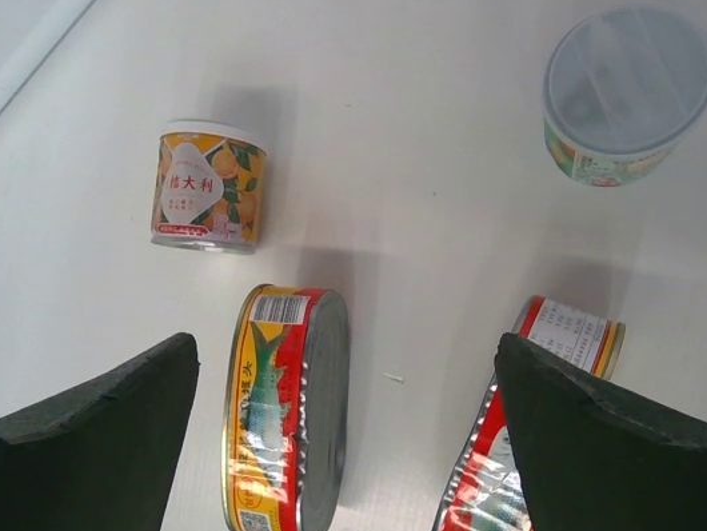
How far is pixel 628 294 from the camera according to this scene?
0.909 feet

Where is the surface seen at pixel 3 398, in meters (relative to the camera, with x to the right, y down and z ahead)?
(-0.291, 0.110, 0.424)

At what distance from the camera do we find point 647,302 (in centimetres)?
27.4

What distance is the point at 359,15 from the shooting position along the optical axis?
34.7 centimetres

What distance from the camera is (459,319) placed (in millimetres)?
306

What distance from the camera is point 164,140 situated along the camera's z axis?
31.4 centimetres

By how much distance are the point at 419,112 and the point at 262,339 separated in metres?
0.169

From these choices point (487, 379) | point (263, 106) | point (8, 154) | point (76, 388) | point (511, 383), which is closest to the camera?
point (76, 388)

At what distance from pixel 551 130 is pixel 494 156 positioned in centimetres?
6.2

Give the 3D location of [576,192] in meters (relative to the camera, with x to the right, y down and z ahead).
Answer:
(0.125, -0.040, 0.291)

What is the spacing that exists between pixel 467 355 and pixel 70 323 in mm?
308

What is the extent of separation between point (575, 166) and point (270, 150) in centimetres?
19.7

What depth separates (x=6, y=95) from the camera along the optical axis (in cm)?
43.9

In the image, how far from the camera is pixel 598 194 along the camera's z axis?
28.7 centimetres

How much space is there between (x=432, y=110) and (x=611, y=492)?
0.277 meters

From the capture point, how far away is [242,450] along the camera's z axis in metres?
0.268

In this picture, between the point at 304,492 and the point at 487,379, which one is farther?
the point at 487,379

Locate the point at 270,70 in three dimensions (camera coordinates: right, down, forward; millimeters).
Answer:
(-58, -136, 367)

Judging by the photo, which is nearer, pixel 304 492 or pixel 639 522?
pixel 639 522

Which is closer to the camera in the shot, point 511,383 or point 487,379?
point 511,383

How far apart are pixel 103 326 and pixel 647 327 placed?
1.207ft

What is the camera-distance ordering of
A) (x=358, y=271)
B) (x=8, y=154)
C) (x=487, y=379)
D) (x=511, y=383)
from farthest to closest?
1. (x=8, y=154)
2. (x=358, y=271)
3. (x=487, y=379)
4. (x=511, y=383)

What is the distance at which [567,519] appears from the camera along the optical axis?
0.321 feet
